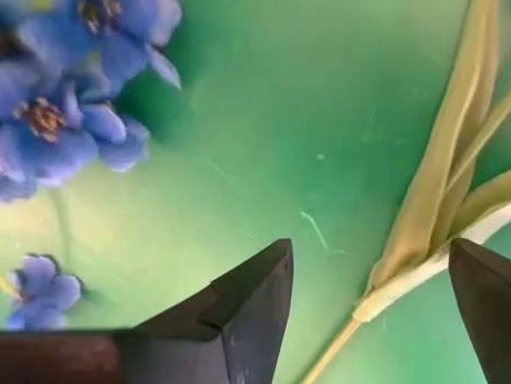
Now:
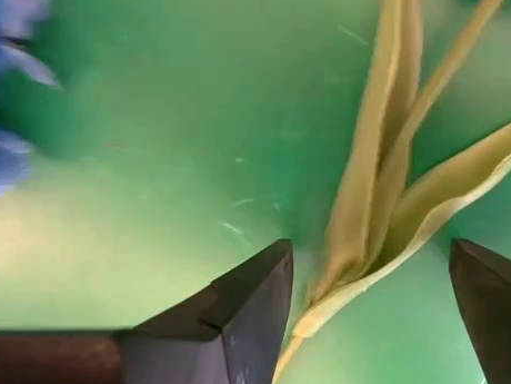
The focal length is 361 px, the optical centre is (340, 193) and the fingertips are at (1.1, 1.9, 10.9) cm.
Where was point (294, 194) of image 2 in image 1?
[367, 191]
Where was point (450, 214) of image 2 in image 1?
[509, 218]
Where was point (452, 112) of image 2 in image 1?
out of view
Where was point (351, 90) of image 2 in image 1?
[428, 105]
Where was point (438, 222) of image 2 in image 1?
[495, 224]
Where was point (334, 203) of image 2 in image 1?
[404, 201]
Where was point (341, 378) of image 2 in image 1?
[391, 365]
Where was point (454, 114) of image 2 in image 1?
out of view
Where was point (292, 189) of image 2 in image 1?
[365, 187]
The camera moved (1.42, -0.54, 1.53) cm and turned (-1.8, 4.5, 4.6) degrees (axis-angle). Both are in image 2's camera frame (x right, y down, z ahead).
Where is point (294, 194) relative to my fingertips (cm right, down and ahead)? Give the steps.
In image 1: (367, 191)
Lens distortion: small
With the camera's turn undone = (367, 191) rotated by (1.8, -4.5, -4.6) degrees = (338, 179)
Parallax in x = 338 - 294 = 44 px
Pixels from centre = 338 - 340 = -2 px
Depth = (focal length · move right - pixels from centre · move ahead) / parallax = (361 · 1.42 - (-2) · 1.53) / 44 = (512.62 - (-3.06)) / 44 = 515.68 / 44 = 11.7 cm
Right of the camera = (x - centre x) · depth / focal length = (294 - 340) · 11.7 / 361 = -1.5 cm
Down from the camera = (y - centre y) · depth / focal length = (194 - 193) · 11.7 / 361 = 0.0 cm
Offset = (right, down, depth) - fingertips = (-1.5, 0.0, 11.7) - (1.1, 1.9, 10.9) = (-2.6, -1.9, 0.8) cm
Is that point where the fingertips would close? maybe
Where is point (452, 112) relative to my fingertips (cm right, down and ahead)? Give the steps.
In image 1: out of view, so can't triangulate
Depth by eye ≈ 10.0 cm
Right of the camera = (x - centre x) · depth / focal length = (452 - 340) · 10.0 / 361 = 3.1 cm
Down from the camera = (y - centre y) · depth / focal length = (112 - 193) · 10.0 / 361 = -2.2 cm
Offset = (right, down, depth) - fingertips = (3.1, -2.2, 10.0) - (1.1, 1.9, 10.9) = (2.0, -4.1, -0.9) cm
Is that point where the fingertips would close? no
